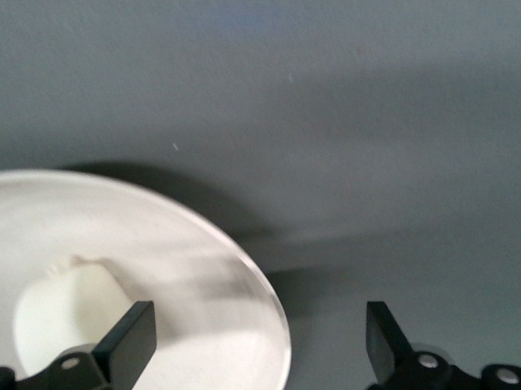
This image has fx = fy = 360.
Check whether the width of the bun is under 0.07 m. yes
I'd like to know the distance between the bun near (65, 312) and the plate near (191, 270). I need it in metres. Leave out the unit. 0.066
How far does the plate lie from the point of view of this shot (metres)? Leave out the unit. 0.184
